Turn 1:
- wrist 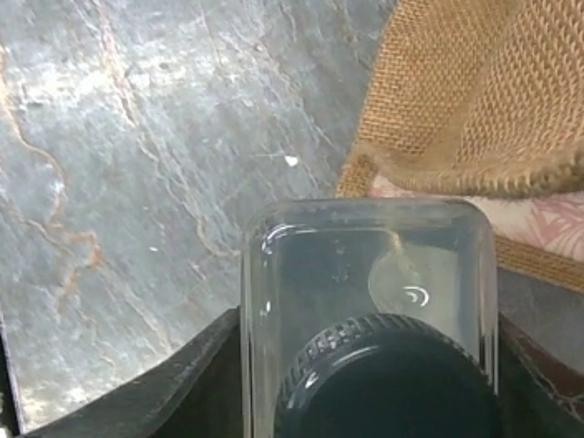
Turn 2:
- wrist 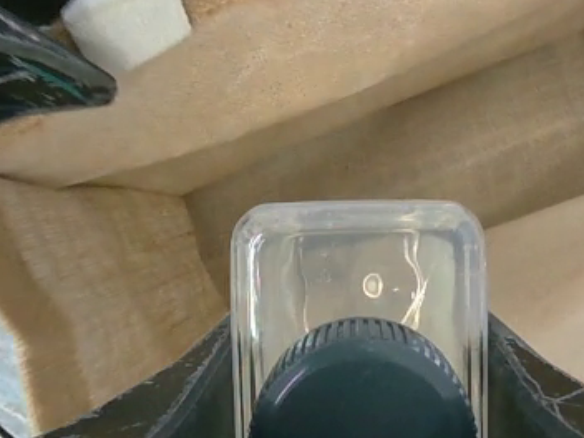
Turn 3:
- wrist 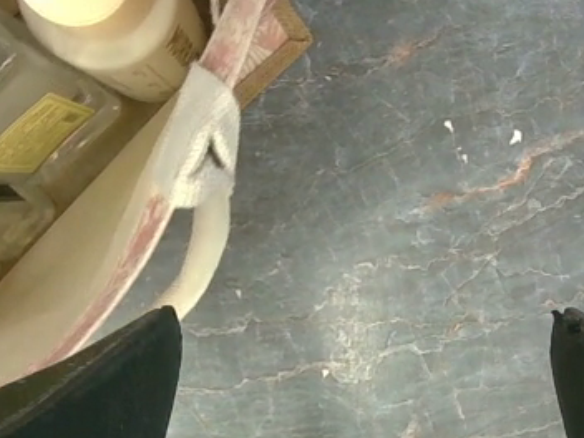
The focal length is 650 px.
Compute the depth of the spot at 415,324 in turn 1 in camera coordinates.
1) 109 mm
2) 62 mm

1) 109 mm

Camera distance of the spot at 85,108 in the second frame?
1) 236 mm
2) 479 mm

1) 236 mm

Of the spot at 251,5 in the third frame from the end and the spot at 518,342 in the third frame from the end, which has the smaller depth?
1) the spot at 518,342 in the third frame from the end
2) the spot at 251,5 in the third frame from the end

1) the spot at 518,342 in the third frame from the end

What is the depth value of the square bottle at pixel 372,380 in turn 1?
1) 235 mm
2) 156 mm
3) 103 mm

3) 103 mm

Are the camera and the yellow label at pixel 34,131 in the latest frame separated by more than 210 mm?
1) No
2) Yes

2) Yes

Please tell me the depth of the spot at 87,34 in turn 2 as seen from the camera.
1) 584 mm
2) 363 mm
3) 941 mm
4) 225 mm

4) 225 mm

